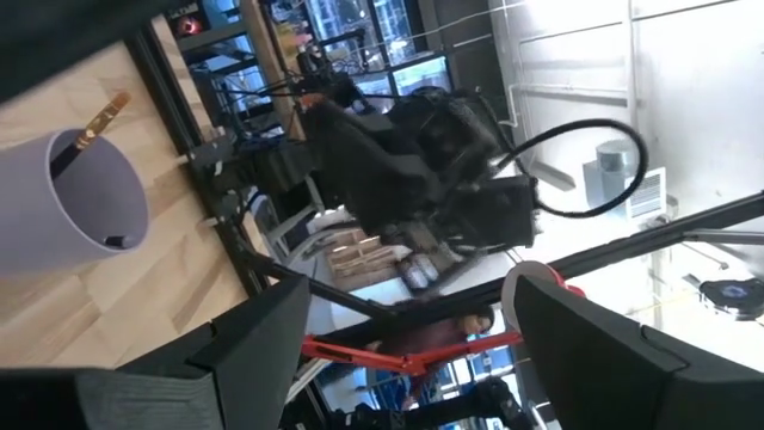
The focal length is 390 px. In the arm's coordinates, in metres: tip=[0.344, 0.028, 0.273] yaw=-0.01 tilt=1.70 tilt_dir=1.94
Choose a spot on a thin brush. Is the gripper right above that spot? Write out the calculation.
Thin brush: at (100, 116)
Where the gripper would land: left of the picture
Gap right in the picture ≈ -0.138 m (measured in the arm's xy plane; from this camera angle, the point appears right of the landing spot)
Gap up in the picture ≈ 0.109 m
Picture right, in the arm's axes = (cos(yaw), sin(yaw)) = (cos(-0.01), sin(-0.01)) = (1.000, -0.010)
Picture up, in the arm's axes = (-sin(yaw), cos(yaw)) = (0.010, 1.000)
Move = gap right × picture right + gap up × picture up = -0.138 × (1.000, -0.010) + 0.109 × (0.010, 1.000) = (-0.137, 0.110) m
Target = tip + move = (0.344, 0.028) + (-0.137, 0.110) = (0.207, 0.138) m
Length of the move = √((-0.137)² + 0.110²) = 0.176 m
Lined up (within 0.02 m)? 0.176 ≥ 0.02, so no
